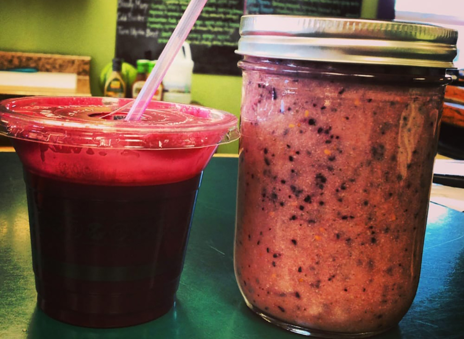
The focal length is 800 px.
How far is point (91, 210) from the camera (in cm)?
33.1
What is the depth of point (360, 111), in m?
0.334
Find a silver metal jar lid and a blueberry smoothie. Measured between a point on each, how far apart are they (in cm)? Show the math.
Silver metal jar lid: pixel (347, 41), depth ≈ 32.6 cm
Blueberry smoothie: pixel (334, 193), depth ≈ 34.1 cm
Difference across the image ≈ 6.2 cm
Depth difference = 34.1 - 32.6 = 1.5 cm
Total distance = sqrt(difference across the image^2 + depth difference^2) = sqrt(6.2^2 + 1.5^2) = 6.4 cm
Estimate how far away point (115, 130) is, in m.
0.318
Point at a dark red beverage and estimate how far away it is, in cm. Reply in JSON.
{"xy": [108, 248], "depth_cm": 33.6}
